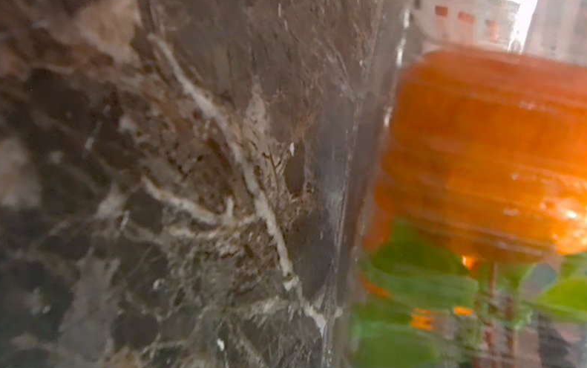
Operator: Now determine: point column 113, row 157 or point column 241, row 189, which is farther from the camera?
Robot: point column 241, row 189
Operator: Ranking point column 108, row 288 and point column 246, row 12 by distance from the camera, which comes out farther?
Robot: point column 246, row 12
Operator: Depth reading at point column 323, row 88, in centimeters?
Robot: 17.4 cm
